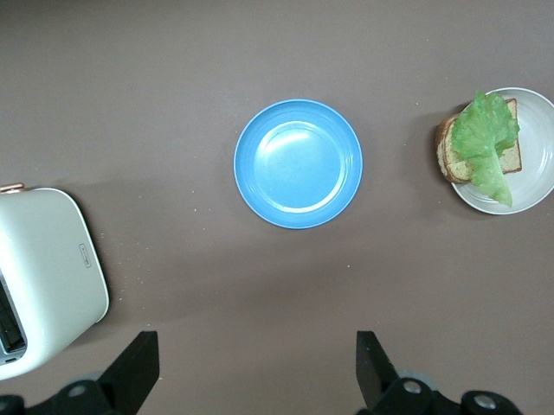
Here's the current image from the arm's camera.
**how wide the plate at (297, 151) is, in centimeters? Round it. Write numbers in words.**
twenty centimetres

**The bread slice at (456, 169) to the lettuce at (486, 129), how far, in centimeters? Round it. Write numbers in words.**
seven centimetres

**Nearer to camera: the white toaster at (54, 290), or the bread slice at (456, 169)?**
the white toaster

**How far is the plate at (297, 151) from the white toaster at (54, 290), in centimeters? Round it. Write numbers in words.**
thirty-eight centimetres

